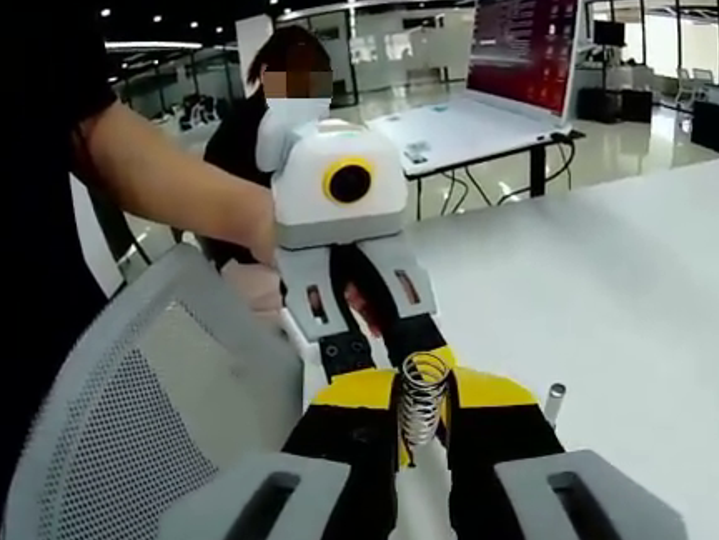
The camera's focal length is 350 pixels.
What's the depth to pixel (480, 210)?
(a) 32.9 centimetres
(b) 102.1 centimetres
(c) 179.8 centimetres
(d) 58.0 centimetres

(d) 58.0 centimetres

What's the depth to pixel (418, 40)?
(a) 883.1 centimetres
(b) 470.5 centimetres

(b) 470.5 centimetres

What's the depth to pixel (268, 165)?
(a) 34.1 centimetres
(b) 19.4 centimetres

(b) 19.4 centimetres

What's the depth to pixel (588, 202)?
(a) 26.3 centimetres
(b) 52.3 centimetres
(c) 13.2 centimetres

(b) 52.3 centimetres

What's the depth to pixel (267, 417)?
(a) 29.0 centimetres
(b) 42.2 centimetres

(a) 29.0 centimetres

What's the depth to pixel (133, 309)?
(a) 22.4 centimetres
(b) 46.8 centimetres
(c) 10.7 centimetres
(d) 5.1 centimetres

(a) 22.4 centimetres

